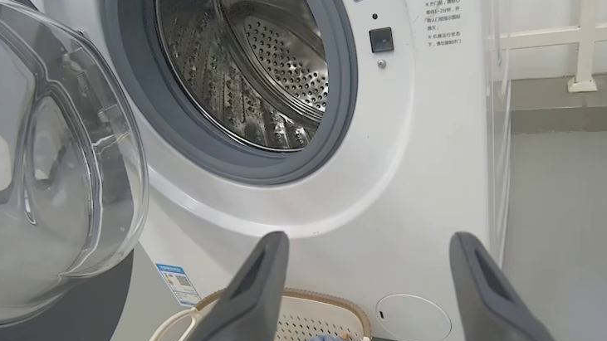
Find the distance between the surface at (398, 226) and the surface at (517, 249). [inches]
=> About 13.9 in.
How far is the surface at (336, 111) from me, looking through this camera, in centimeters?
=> That's 42.6 cm.
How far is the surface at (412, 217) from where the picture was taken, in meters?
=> 0.435 m from the camera.
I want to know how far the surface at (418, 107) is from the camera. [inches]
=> That's 14.4 in.
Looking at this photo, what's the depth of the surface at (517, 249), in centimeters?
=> The surface at (517, 249) sits about 67.0 cm away.
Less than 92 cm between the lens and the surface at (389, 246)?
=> Yes
